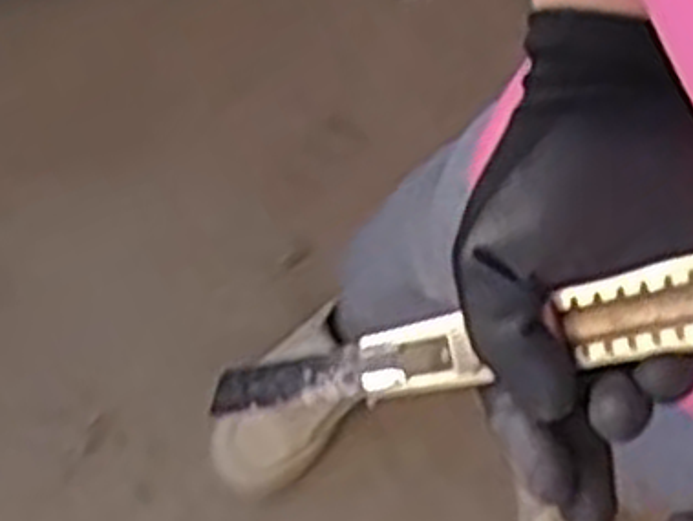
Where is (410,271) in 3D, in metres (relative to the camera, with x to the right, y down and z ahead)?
(0.044, 0.008, 0.899)

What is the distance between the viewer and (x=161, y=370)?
48.44 inches

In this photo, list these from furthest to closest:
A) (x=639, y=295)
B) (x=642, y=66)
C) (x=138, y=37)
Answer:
(x=138, y=37) > (x=639, y=295) > (x=642, y=66)

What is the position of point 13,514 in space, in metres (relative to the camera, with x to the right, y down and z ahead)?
(-0.306, 0.234, 1.171)

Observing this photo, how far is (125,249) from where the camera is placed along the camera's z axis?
4.149 feet

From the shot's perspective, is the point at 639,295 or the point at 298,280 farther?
the point at 298,280

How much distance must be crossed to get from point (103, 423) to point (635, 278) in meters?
0.854

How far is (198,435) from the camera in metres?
1.209

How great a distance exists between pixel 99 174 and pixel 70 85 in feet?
0.308

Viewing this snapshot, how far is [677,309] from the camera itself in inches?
16.47

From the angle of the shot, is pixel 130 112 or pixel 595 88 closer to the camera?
pixel 595 88

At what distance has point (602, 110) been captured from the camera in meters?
0.389

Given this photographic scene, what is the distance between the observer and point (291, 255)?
1287 millimetres

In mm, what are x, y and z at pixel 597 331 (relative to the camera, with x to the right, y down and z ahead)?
(81, 23, 428)

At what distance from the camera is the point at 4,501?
1.174m

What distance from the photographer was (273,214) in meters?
1.306

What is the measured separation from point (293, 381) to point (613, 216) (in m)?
0.132

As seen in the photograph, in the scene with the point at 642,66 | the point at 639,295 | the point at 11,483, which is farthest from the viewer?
the point at 11,483

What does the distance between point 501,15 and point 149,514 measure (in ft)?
2.076

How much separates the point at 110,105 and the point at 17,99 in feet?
0.306

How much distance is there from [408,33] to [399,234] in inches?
20.57

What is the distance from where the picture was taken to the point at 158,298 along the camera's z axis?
1255 millimetres

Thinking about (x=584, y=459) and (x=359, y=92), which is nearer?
(x=584, y=459)
